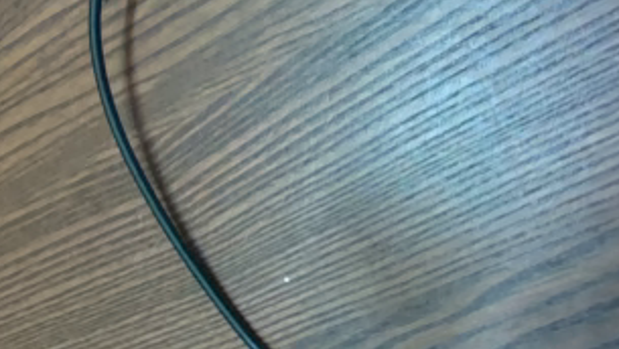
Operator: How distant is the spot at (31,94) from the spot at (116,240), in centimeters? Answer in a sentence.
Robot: I get 7.5 centimeters.
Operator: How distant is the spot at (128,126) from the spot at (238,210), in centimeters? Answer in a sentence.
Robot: I get 5.7 centimeters.
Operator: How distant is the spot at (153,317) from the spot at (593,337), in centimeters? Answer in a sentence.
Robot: I get 15.0 centimeters.
